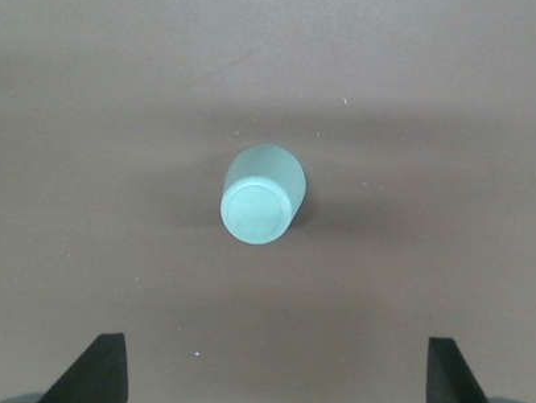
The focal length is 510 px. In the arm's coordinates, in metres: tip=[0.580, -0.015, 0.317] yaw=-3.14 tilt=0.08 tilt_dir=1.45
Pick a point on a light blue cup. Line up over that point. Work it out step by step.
Light blue cup: at (264, 180)
Where the gripper would land: (304, 159)
Gap right in the image: about -0.029 m
Gap up in the image: about -0.001 m
Image right, in the arm's axes = (cos(yaw), sin(yaw)) = (cos(-3.14), sin(-3.14)) = (-1.000, -0.002)
Image up, in the arm's axes = (-sin(yaw), cos(yaw)) = (0.002, -1.000)
Move = gap right * image right + gap up * image up = -0.029 * (-1.000, -0.002) + (-0.001) * (0.002, -1.000) = (0.029, 0.001) m
New position = tip + move = (0.580, -0.015) + (0.029, 0.001) = (0.609, -0.014) m
Distance to move = sqrt(0.029^2 + 0.001^2) = 0.029 m
Already lined up (within 0.02 m)? 0.029 >= 0.02, so no
